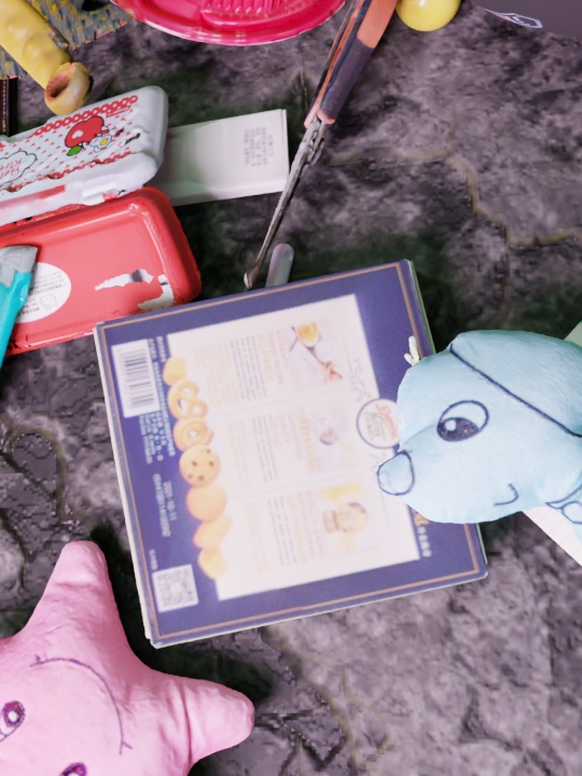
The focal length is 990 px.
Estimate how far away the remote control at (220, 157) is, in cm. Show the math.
Edge pixels: (151, 180), (290, 161)
Actual size across the view ≈ 8.8 cm
Size in the image = √((290 − 151)² + (180 − 161)²) = 140 px
Depth = focal length × actual size ÷ size in the image = 990 × 8.8 ÷ 140 = 62.2 cm
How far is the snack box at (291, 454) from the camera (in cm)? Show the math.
Edge pixels: (139, 600), (477, 528)
Actual size across the view ≈ 19.1 cm
Size in the image = √((477 − 139)² + (600 − 528)²) = 346 px
Depth = focal length × actual size ÷ size in the image = 990 × 19.1 ÷ 346 = 54.7 cm
